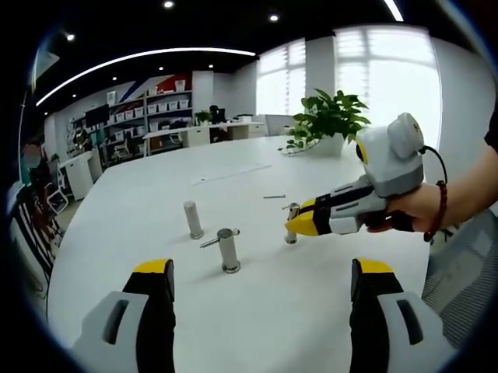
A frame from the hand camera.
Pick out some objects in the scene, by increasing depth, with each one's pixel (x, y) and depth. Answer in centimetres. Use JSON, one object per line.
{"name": "metal cylinder", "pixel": [230, 264], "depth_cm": 19.6}
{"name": "metal cylinder", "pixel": [290, 238], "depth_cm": 25.0}
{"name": "metal cylinder", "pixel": [196, 231], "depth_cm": 25.4}
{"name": "green potted plant", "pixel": [327, 122], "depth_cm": 71.2}
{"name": "white desk", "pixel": [191, 136], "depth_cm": 264.1}
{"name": "green potted plant", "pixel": [203, 117], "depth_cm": 310.5}
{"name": "white storage bin", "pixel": [138, 111], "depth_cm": 351.4}
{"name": "white storage bin", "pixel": [152, 109], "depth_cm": 372.9}
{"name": "white storage bin", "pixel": [162, 107], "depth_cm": 390.0}
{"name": "white storage bin", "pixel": [180, 85], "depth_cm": 397.0}
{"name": "white storage bin", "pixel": [154, 127], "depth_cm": 398.1}
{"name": "white storage bin", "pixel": [173, 106], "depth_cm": 406.9}
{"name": "white storage bin", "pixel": [184, 104], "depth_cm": 424.3}

